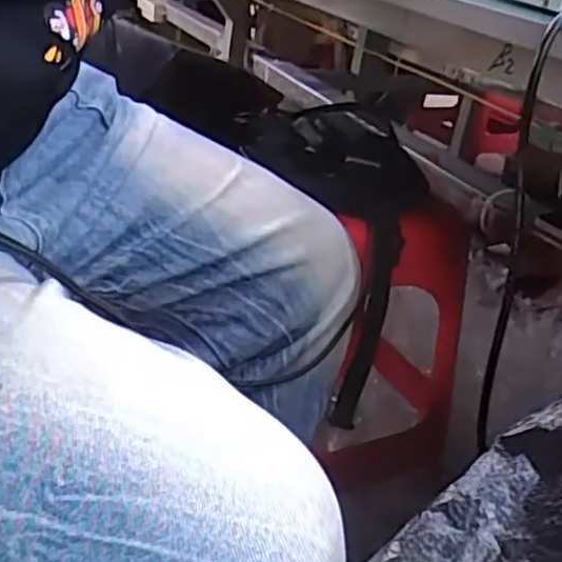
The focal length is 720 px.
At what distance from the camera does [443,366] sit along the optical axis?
996 mm

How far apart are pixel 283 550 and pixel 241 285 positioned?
0.34 metres

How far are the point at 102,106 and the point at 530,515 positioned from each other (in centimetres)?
41.8

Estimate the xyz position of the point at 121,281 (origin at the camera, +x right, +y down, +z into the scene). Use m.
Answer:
(-0.119, 0.000, 0.548)

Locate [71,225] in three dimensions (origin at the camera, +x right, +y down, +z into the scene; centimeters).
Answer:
(-14.3, -3.8, 49.5)

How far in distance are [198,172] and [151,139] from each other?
0.05 m

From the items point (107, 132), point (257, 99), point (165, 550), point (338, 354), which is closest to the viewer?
point (165, 550)

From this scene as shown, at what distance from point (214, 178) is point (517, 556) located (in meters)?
0.40

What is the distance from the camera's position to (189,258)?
0.57 m

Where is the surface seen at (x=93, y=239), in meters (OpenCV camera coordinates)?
(-0.132, -0.030, 0.514)

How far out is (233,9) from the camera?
1513 mm

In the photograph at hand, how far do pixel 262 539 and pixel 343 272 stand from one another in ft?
1.28

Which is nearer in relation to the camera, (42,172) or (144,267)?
(42,172)

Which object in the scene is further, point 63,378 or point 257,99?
point 257,99

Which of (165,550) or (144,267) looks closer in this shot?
(165,550)

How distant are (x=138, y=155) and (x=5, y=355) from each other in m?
0.29

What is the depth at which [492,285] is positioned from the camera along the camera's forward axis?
161.8 centimetres

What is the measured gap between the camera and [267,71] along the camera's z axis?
4.839 feet

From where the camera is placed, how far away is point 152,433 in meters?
0.29

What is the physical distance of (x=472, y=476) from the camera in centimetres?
30.2

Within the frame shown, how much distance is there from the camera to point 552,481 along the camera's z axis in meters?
0.29

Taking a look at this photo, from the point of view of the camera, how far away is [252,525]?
0.29 metres

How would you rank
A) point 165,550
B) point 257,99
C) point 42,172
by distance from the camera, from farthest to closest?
point 257,99, point 42,172, point 165,550
